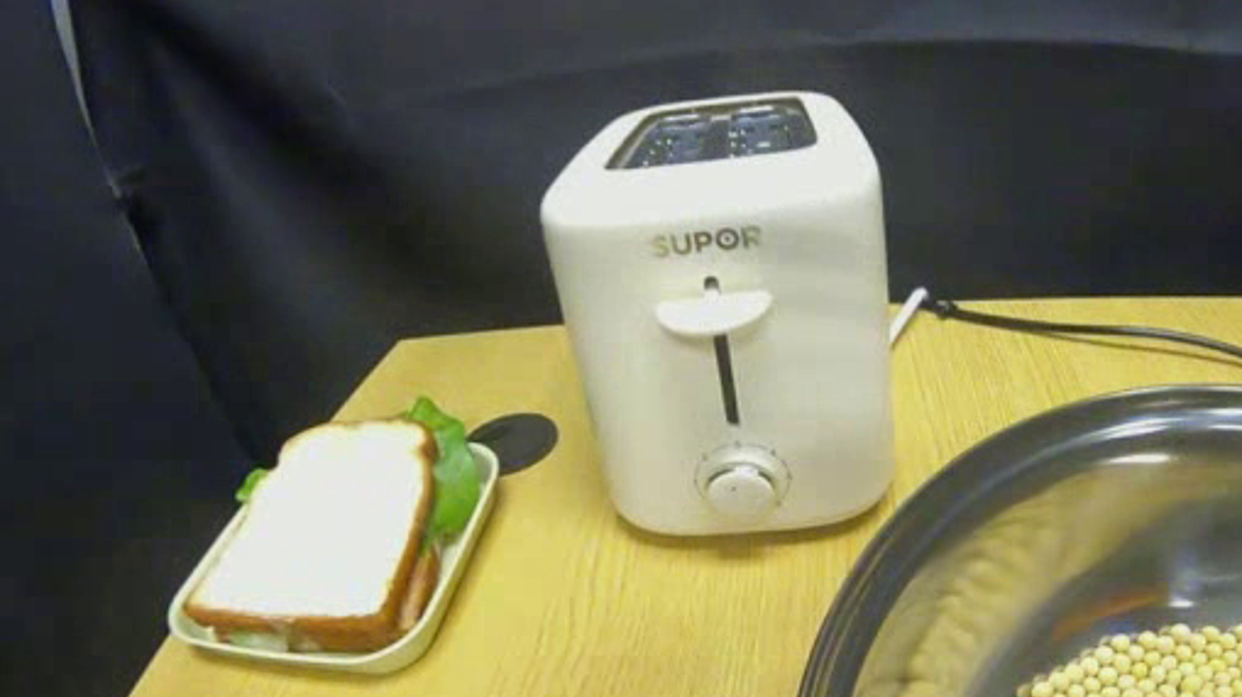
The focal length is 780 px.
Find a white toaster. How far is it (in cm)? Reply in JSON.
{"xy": [710, 211], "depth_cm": 23.2}
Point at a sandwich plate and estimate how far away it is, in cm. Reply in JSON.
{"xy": [397, 656], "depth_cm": 26.1}
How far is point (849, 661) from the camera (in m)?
0.15
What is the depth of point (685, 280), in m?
0.24
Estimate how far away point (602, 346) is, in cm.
26.4
